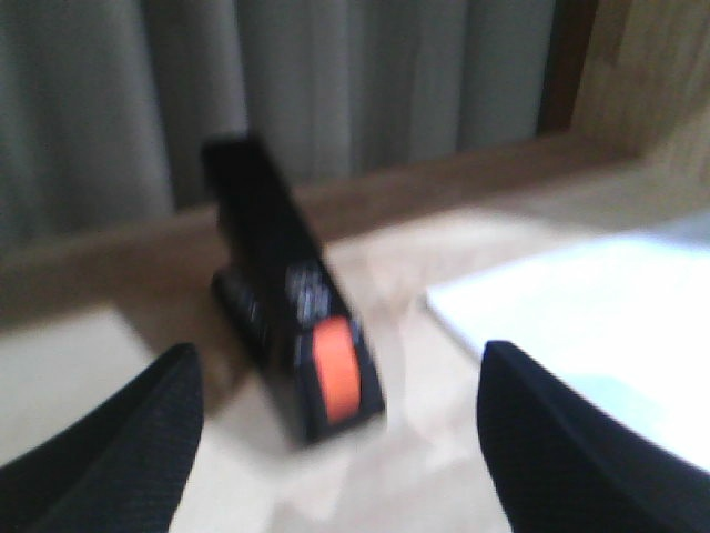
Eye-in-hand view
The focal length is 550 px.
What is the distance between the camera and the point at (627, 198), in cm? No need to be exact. about 43cm
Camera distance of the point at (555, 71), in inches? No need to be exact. about 23in
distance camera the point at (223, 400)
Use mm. about 254mm
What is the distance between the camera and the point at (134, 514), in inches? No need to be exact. about 3in
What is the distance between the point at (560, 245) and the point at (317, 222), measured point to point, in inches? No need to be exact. about 7in
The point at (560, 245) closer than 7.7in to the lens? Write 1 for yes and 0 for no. 0
